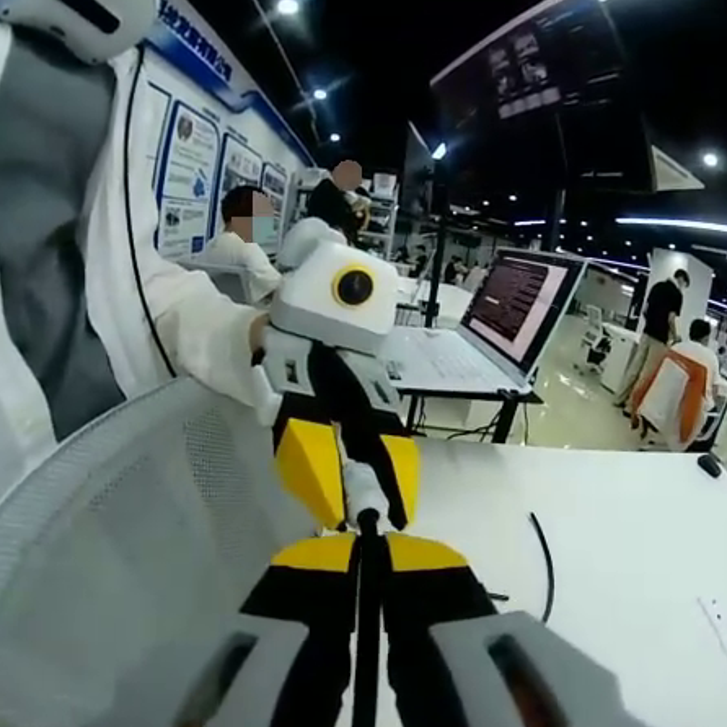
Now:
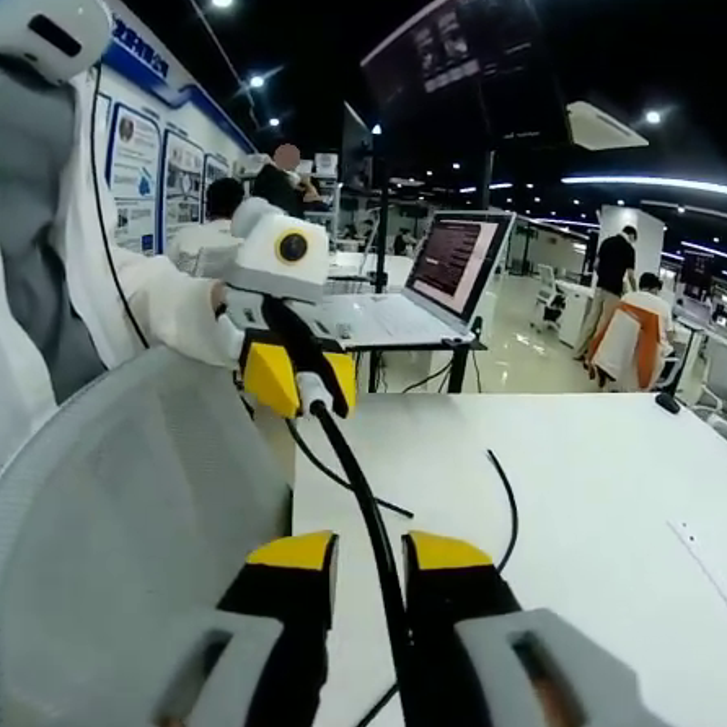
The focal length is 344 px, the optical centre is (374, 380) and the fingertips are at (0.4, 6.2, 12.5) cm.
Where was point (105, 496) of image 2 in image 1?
[111, 540]
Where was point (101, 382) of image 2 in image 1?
[116, 414]
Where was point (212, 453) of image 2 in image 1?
[237, 501]
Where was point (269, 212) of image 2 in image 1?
[329, 240]
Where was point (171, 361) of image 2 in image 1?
[199, 395]
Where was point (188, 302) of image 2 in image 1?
[223, 331]
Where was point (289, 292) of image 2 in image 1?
[344, 341]
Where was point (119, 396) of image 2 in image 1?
[136, 432]
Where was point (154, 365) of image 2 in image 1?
[178, 399]
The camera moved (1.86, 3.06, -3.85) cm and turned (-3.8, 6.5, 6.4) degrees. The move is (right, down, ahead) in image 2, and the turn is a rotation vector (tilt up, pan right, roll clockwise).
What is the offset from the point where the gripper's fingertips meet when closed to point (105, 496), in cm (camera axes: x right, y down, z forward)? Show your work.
In image 1: (111, 540)
Lens distortion: too large to triangulate
Depth by eye ≈ 17.3 cm
Right of the camera ≈ -18.7 cm
Down from the camera ≈ 8.0 cm
From the fingertips = (right, down, depth) − fingertips = (-18.7, 8.0, 17.3) − (0.4, 6.2, 12.5) = (-19.1, 1.8, 4.8) cm
Would the fingertips close on that exact spot? no
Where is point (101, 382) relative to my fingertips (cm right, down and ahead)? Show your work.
In image 1: (116, 414)
Lens distortion: too large to triangulate
Depth by eye ≈ 19.7 cm
Right of the camera ≈ -20.4 cm
Down from the camera ≈ 0.1 cm
From the fingertips = (right, down, depth) − fingertips = (-20.4, 0.1, 19.7) − (0.4, 6.2, 12.5) = (-20.8, -6.1, 7.2) cm
Would the fingertips close on that exact spot? no
